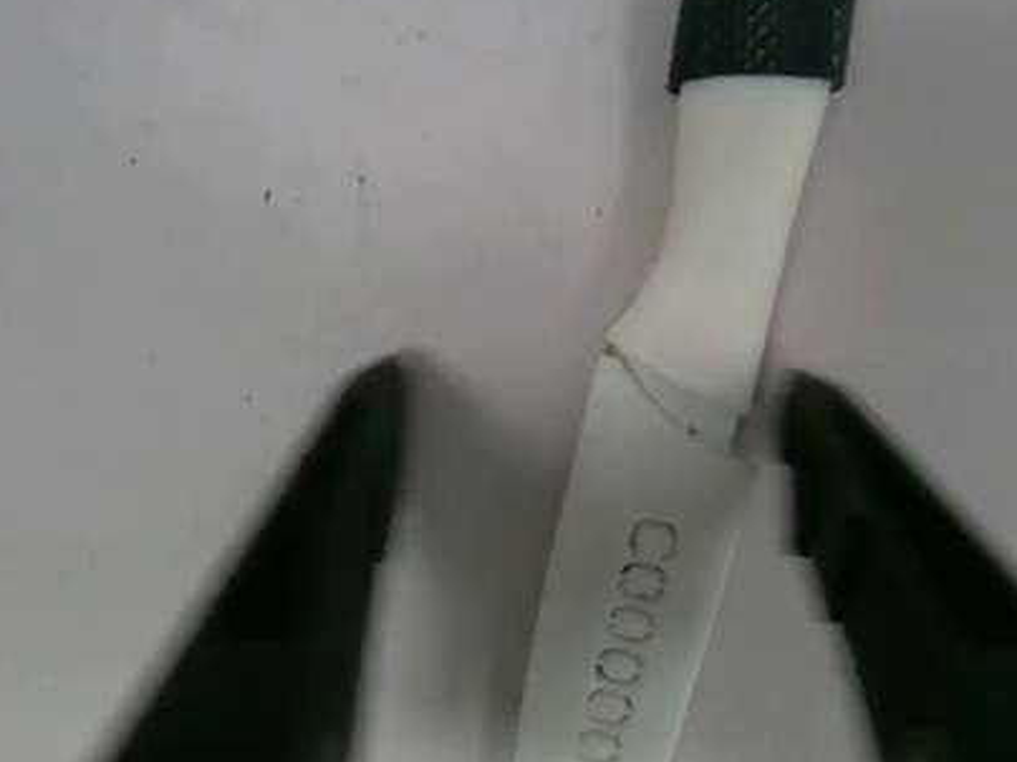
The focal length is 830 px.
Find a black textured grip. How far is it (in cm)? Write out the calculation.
Pixel: (770, 23)
Endpoints: (677, 29), (851, 29)
Span in the image = 851 - 677 = 174 px
True span ≈ 2.3 cm
Depth = focal length · true span / span in the image = 830 · 2.3 / 174 = 11.0 cm
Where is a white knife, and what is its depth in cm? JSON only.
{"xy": [677, 574], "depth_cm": 12.5}
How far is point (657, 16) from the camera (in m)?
0.116
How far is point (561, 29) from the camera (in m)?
0.117
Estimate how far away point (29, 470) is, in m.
0.128
